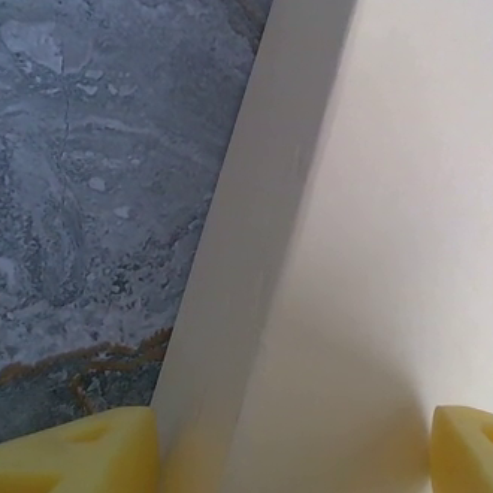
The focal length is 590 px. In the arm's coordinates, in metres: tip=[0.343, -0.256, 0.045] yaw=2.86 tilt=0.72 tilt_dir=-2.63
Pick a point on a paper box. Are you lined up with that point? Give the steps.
Paper box: at (486, 203)
Going straight down, the gripper lands at: (291, 439)
Gap right in the image ≈ 0.032 m
Gap up in the image ≈ 0.038 m
Image right, in the arm's axes = (cos(yaw), sin(yaw)) = (cos(2.86), sin(2.86)) = (-0.961, 0.278)
Image up, in the arm's axes = (-sin(yaw), cos(yaw)) = (-0.278, -0.961)
Move = gap right × image right + gap up × image up = 0.032 × (-0.961, 0.278) + 0.038 × (-0.278, -0.961) = (-0.041, -0.028) m
New position = tip + move = (0.343, -0.256) + (-0.041, -0.028) = (0.302, -0.284) m
Length of the move = √((-0.041)² + (-0.028)²) = 0.050 m
Lined up (within 0.02 m)? 0.050 ≥ 0.02, so no
